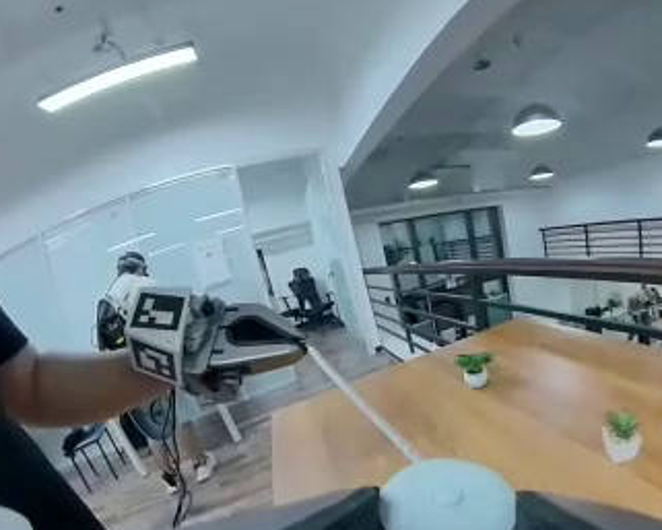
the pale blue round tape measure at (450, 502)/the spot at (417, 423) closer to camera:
The pale blue round tape measure at (450, 502)
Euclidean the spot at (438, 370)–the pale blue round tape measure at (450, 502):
0.86 meters
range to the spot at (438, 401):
0.68 meters
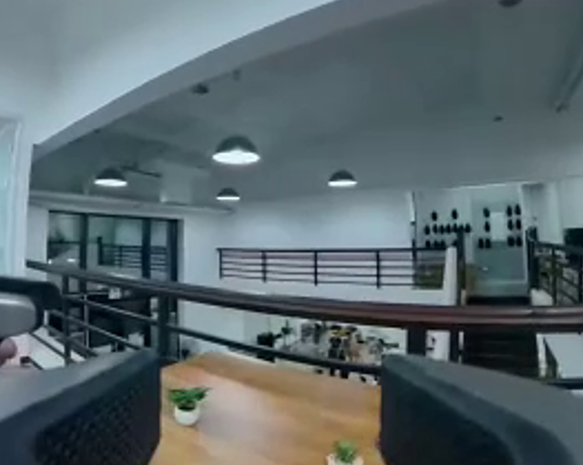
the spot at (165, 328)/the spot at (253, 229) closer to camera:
The spot at (165, 328)
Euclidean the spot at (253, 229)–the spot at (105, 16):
6.01 meters
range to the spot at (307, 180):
6.81 meters
